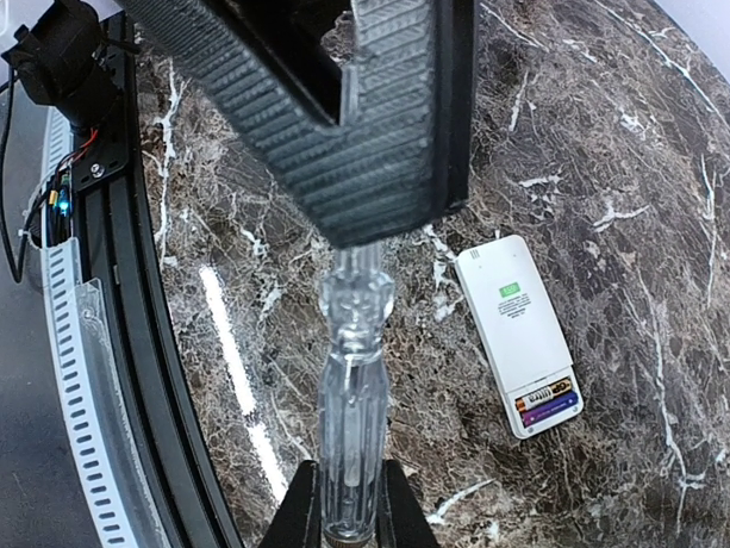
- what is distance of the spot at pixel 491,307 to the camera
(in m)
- 0.266 meters.
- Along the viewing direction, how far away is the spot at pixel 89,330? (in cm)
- 28.5 centimeters.
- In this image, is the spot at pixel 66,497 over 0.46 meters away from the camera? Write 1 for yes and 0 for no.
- 0
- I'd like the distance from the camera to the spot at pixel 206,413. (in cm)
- 26.8 centimeters.
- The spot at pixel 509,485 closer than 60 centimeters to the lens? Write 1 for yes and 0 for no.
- 1
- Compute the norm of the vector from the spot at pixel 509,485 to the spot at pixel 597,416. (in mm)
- 83 millimeters.
